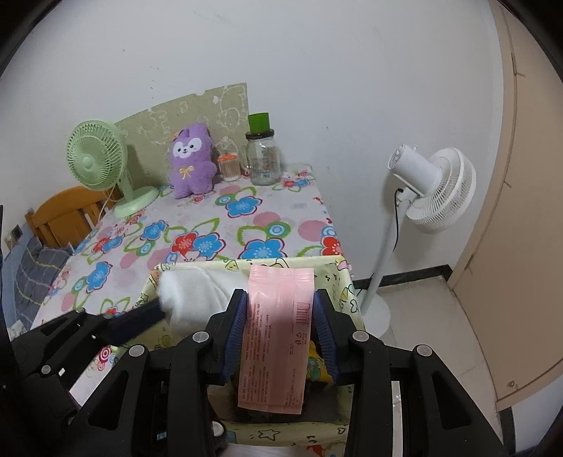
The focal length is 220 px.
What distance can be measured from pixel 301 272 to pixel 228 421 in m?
0.155

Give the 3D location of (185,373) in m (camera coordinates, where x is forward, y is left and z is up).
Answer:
(0.057, 0.031, -0.044)

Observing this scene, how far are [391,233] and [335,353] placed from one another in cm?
72.6

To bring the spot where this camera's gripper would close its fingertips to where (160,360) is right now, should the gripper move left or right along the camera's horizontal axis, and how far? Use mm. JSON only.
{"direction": "left", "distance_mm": 47}

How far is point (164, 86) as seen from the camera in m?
0.464

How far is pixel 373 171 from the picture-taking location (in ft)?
2.193

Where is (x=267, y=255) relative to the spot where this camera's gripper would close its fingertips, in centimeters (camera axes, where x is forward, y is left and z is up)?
(21.8, 2.0, 1.4)

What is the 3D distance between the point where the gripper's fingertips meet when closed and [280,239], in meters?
0.248

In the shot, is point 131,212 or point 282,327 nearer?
point 282,327

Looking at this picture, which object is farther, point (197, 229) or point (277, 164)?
point (277, 164)

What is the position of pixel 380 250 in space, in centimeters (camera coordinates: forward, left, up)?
(89.7, -45.2, -4.1)

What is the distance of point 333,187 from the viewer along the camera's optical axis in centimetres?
70.9

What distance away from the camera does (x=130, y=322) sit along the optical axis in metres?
0.109

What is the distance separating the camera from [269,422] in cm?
13.2

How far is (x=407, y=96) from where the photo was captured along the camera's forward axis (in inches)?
19.21

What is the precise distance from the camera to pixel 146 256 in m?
0.376

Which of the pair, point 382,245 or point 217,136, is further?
point 382,245

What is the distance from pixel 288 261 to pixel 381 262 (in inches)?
27.80

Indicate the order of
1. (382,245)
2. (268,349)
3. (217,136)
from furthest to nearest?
(382,245) → (217,136) → (268,349)

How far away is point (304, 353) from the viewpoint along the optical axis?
0.109 meters

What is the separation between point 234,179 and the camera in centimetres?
60.6

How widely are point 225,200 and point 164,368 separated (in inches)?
18.90

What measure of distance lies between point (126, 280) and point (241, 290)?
343 millimetres

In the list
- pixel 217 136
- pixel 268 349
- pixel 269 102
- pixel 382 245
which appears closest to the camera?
pixel 268 349

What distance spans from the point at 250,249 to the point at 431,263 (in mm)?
1140

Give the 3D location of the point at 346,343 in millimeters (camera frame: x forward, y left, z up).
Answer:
(73, -25, -39)

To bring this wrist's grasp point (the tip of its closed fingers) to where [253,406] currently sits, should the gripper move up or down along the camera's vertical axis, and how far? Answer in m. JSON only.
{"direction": "down", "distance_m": 0.057}
